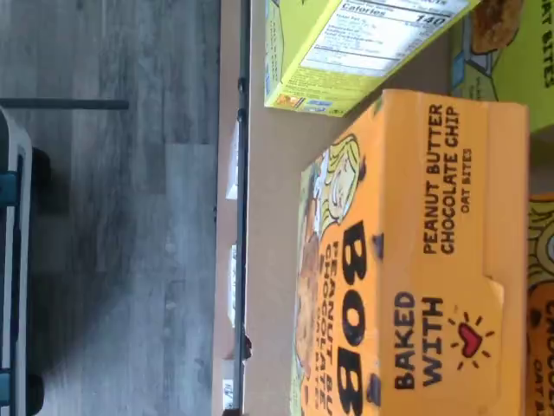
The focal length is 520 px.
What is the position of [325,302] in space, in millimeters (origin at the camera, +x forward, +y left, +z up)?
(210, -17, -34)

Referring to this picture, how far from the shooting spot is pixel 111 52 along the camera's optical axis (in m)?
1.02

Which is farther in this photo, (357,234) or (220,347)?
(220,347)

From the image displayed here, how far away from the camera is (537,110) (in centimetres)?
24.1

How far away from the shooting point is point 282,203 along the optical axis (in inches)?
11.99

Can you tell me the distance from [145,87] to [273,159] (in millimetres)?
792

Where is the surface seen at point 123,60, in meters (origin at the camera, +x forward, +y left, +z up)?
(1.021, 0.313, 0.305)

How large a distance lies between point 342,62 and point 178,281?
31.92 inches

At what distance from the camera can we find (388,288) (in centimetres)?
15.8

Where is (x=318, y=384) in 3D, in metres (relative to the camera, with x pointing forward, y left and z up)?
(0.214, -0.014, -0.068)

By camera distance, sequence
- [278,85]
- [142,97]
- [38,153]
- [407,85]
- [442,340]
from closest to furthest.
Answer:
[442,340] < [278,85] < [407,85] < [38,153] < [142,97]

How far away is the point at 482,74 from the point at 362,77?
0.08 meters

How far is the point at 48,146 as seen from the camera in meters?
0.98

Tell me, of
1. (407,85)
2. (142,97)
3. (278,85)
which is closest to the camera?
(278,85)

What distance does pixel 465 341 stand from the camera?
0.16 meters

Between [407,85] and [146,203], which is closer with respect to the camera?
[407,85]

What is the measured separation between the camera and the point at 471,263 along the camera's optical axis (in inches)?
6.36

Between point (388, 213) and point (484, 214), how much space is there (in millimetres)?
31

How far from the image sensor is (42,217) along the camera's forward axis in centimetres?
96.8

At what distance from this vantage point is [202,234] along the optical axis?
1.01m

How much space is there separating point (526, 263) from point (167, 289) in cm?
87.9

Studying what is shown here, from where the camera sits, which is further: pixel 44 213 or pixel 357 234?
pixel 44 213

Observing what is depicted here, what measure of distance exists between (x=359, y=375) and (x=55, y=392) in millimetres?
925
